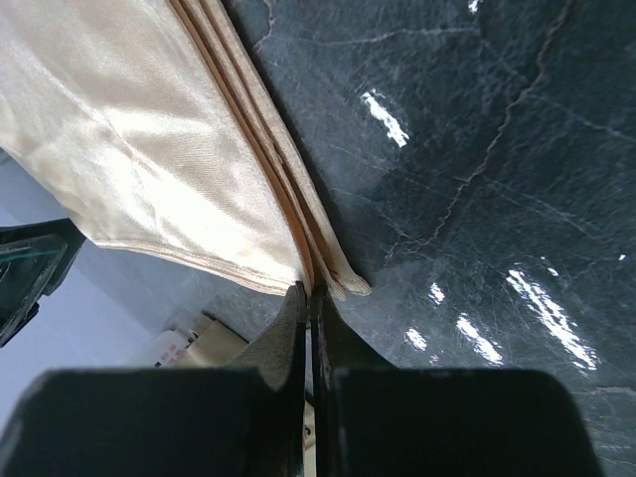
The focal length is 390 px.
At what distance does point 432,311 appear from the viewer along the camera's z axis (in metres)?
0.125

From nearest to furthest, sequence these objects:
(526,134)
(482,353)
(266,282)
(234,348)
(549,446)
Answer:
1. (549,446)
2. (526,134)
3. (482,353)
4. (266,282)
5. (234,348)

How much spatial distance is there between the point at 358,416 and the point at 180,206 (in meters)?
0.155

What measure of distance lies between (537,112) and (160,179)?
0.142 metres

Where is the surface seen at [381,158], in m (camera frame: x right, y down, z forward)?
(0.015, -0.019, 0.090)

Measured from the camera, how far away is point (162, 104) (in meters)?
0.120

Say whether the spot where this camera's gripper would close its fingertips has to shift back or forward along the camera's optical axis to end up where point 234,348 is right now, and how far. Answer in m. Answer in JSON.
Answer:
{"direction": "forward", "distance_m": 0.162}

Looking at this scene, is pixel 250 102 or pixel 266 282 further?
pixel 266 282

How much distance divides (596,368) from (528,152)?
0.067 m

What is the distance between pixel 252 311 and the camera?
0.244 m

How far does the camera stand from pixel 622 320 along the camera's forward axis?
0.274 ft

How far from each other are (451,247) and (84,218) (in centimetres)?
25.4

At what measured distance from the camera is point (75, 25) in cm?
11.9

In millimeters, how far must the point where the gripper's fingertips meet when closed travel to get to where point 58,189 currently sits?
201

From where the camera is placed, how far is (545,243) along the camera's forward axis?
8.1cm

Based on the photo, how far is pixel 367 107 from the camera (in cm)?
8.2

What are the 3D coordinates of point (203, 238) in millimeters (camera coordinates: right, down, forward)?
(-53, -1, 181)

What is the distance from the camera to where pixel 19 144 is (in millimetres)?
237

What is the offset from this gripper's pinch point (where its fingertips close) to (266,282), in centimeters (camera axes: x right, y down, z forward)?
(-2.0, -0.1, 2.5)

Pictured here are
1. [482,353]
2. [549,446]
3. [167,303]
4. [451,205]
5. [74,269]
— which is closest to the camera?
[549,446]

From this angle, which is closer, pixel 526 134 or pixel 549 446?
pixel 549 446

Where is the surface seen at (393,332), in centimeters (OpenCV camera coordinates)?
(3.0, 3.6, 15.2)

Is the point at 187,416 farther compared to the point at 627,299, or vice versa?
the point at 627,299

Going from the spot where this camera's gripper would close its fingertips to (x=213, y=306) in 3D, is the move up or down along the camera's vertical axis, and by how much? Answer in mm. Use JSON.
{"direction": "down", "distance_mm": 31}

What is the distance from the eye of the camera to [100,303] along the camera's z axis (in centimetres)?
81.0

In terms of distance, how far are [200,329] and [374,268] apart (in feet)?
0.834
